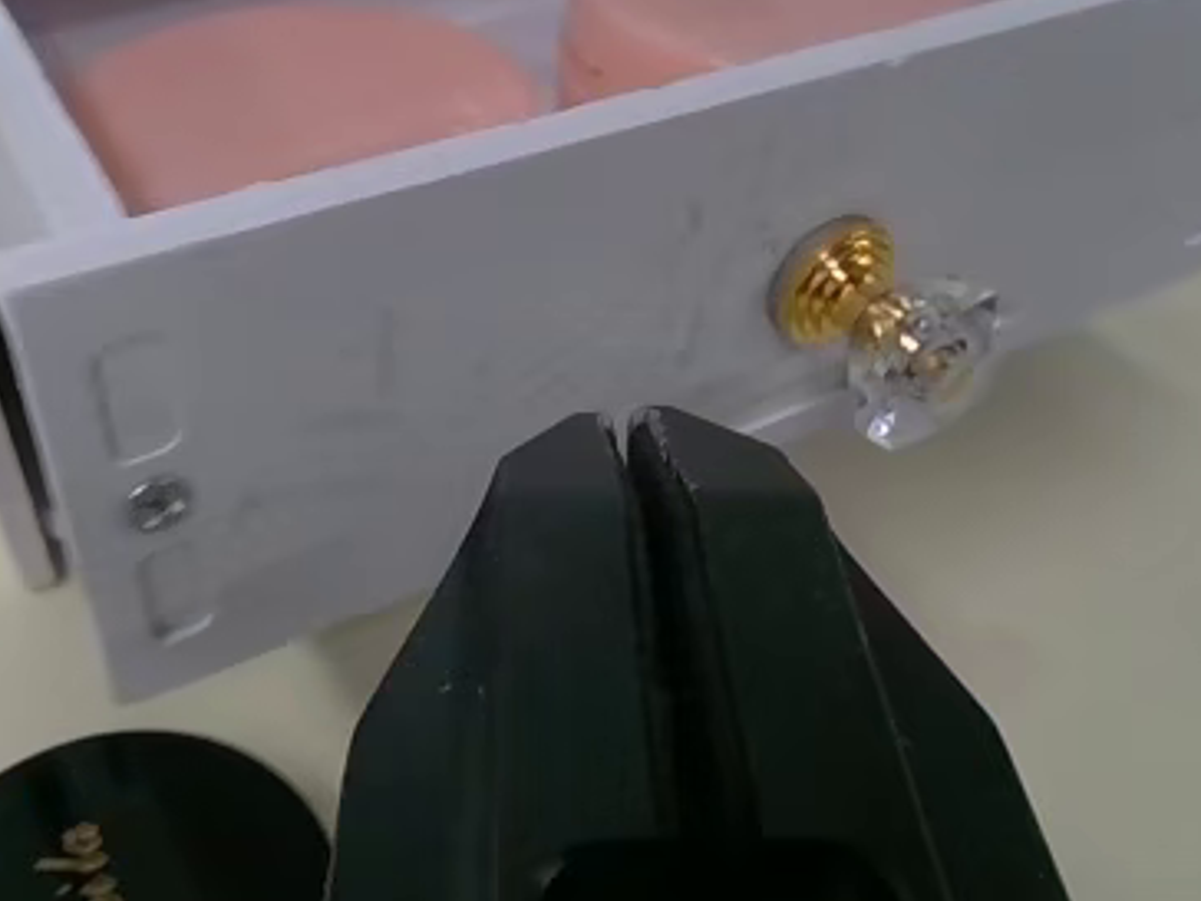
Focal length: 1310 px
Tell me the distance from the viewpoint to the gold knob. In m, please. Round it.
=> 0.13 meters
